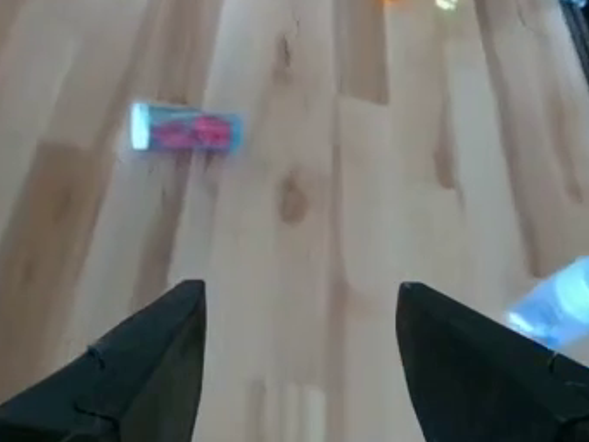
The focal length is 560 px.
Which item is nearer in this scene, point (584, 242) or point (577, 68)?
point (584, 242)

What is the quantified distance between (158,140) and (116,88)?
0.059 meters

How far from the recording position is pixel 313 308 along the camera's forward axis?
0.314m

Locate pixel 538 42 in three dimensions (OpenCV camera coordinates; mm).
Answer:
(217, -160, 510)

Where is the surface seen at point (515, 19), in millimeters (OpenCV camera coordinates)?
(201, -184, 519)

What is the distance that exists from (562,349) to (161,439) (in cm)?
32.8

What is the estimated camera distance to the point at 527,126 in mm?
444

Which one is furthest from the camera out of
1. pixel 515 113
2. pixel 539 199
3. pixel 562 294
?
pixel 515 113

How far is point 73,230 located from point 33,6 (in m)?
0.180

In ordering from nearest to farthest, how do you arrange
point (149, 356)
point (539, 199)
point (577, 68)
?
point (149, 356), point (539, 199), point (577, 68)

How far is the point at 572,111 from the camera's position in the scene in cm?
47.0

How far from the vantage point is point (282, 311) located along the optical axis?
30.8 cm

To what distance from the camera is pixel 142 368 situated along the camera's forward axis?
6.8 centimetres

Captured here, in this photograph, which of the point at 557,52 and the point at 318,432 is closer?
the point at 318,432

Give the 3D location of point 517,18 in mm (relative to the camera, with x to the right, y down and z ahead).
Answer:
(204, -187, 522)

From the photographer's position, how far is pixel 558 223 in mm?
399

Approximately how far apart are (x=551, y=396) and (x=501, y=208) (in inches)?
13.57

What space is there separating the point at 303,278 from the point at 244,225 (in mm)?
46

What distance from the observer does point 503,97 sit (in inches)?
17.92

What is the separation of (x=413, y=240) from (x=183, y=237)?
5.64 inches

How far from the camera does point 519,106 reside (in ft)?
1.490

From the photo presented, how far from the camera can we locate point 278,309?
0.308 meters

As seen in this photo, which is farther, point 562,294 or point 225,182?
point 225,182
